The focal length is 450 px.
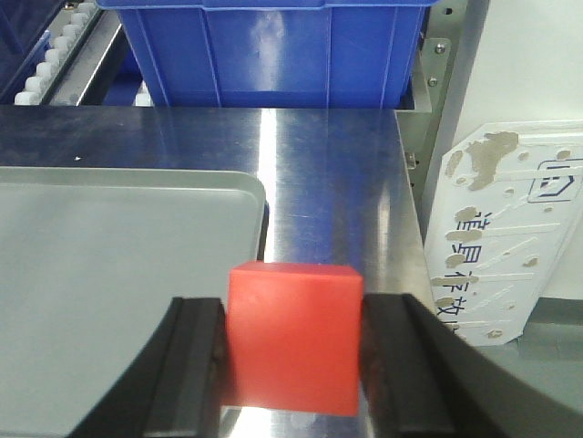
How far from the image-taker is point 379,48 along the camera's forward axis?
0.51 metres

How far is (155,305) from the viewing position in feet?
1.12

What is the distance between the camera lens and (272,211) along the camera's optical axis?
16.64 inches

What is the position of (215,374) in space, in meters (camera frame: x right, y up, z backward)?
(-0.015, -0.035, -0.092)

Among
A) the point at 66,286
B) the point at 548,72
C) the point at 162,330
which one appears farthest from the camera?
the point at 548,72

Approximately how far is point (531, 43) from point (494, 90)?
0.288ft

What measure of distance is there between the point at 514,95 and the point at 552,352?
0.77 meters

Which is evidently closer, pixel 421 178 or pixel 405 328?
pixel 405 328

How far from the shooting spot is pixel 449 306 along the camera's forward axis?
110.6 cm

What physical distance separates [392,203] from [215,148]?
20.4cm

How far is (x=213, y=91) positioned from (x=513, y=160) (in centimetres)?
57.4

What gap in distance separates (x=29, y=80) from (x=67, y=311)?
48.3 centimetres

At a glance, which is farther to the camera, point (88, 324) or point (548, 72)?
point (548, 72)

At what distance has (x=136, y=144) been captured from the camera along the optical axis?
510mm

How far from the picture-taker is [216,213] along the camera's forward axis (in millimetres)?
415

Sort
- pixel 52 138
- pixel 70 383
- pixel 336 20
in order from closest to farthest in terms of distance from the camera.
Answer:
pixel 70 383, pixel 336 20, pixel 52 138

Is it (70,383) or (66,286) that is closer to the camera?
(70,383)

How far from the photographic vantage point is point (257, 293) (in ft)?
0.35

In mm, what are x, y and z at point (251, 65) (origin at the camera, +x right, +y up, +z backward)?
(-46, 162, -531)

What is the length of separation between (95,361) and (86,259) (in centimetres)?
9.8

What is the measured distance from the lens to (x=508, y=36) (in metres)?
0.71

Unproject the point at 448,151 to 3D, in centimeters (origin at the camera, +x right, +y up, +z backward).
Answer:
(28.4, 9.3, -81.9)

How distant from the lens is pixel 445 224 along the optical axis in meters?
0.93
